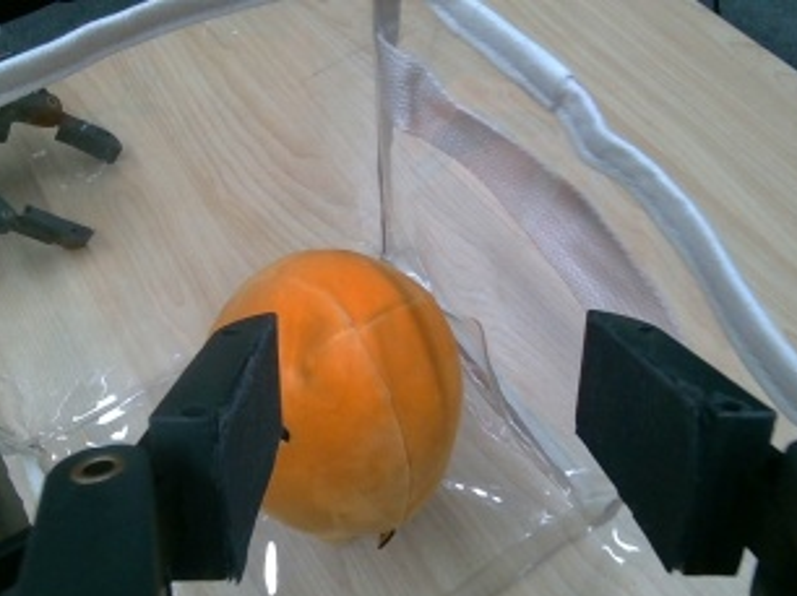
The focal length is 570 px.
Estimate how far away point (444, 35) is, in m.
0.45
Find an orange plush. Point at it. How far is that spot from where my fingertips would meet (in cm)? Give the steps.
Where the fingertips would meet: pixel (426, 345), depth ≈ 11.2 cm
Orange plush: pixel (368, 357), depth ≈ 19.7 cm
Forward = object depth − fingertip depth = 19.7 − 11.2 = 8.5 cm
Right of the fingertips ≈ -1.3 cm
Down from the fingertips ≈ 0.9 cm
Distance = √(forward² + right² + down²) = √(8.5² + (-1.3)² + 0.9²) = 8.6 cm
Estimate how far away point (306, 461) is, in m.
0.20
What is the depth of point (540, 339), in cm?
34.0
